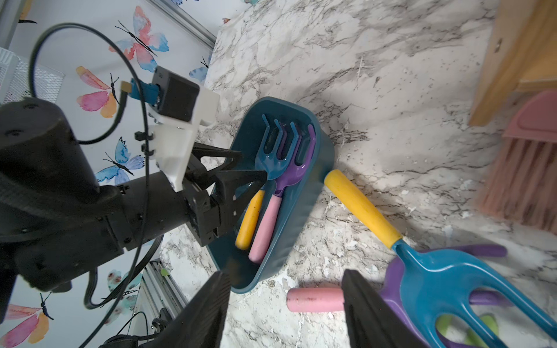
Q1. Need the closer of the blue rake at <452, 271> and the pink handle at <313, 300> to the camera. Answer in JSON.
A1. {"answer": "blue rake"}

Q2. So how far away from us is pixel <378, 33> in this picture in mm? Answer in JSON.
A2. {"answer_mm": 263}

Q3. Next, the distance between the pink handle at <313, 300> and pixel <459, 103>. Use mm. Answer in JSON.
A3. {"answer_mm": 248}

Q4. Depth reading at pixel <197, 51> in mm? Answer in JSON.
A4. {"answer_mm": 681}

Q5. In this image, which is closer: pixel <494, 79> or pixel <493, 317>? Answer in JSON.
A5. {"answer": "pixel <494, 79>"}

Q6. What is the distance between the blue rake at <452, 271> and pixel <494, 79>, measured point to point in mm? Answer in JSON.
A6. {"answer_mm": 135}

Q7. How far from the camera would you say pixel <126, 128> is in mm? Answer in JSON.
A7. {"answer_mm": 574}

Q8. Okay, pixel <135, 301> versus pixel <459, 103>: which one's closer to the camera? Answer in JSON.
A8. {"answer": "pixel <459, 103>"}

